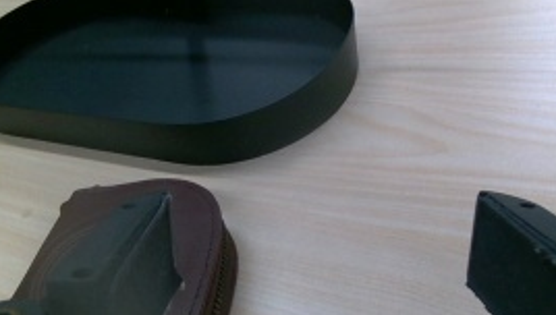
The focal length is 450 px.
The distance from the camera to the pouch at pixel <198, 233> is 17.7 cm.
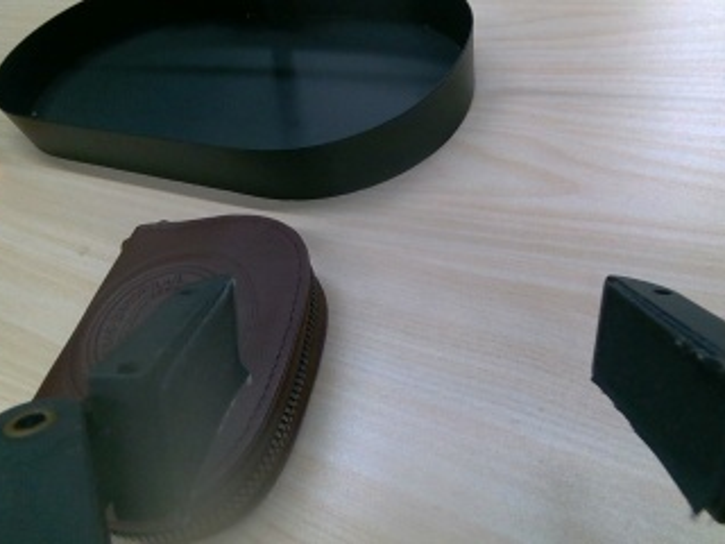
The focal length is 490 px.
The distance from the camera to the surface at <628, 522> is 12.6 cm.
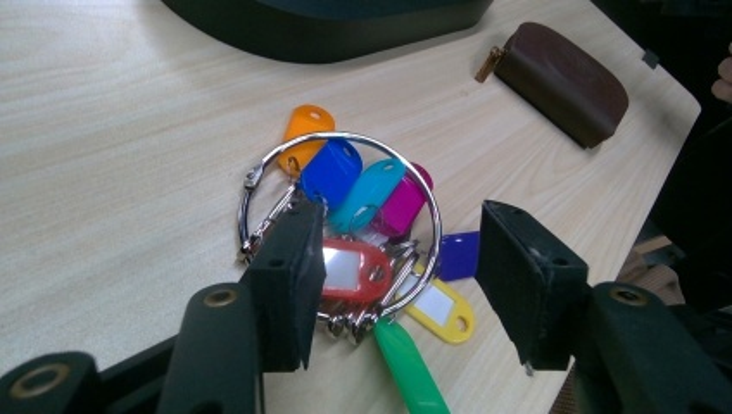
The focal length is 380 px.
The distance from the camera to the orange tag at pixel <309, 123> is 18.3 cm.
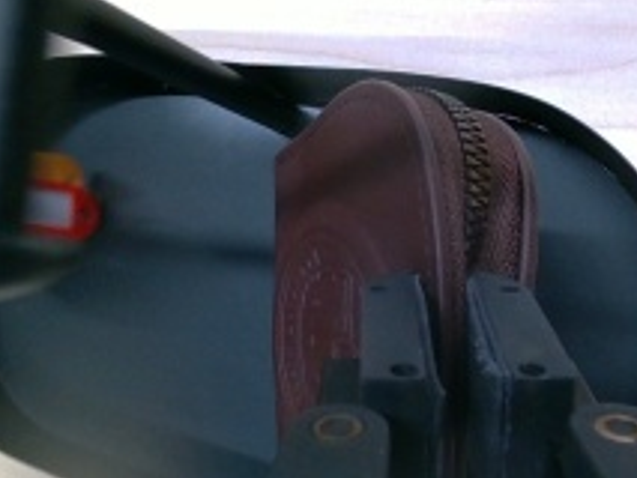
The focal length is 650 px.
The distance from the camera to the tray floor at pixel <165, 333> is 25.6 cm.
